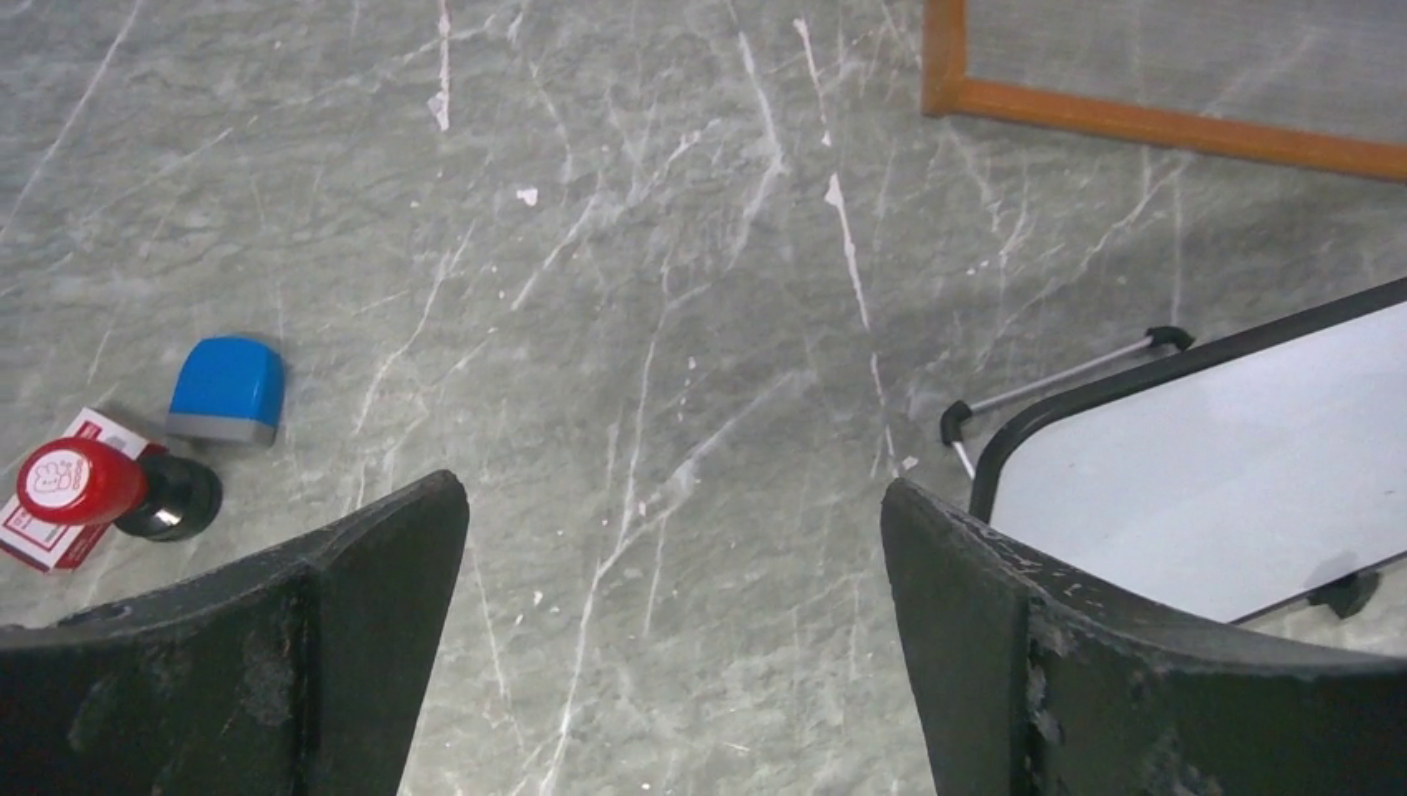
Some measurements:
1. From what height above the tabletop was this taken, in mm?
approximately 371 millimeters
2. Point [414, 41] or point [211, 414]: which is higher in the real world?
point [211, 414]
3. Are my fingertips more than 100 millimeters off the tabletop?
yes
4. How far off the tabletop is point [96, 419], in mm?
approximately 15 millimeters
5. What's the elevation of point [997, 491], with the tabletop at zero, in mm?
approximately 171 millimeters
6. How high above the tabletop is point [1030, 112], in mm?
approximately 19 millimeters
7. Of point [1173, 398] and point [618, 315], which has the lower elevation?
point [618, 315]
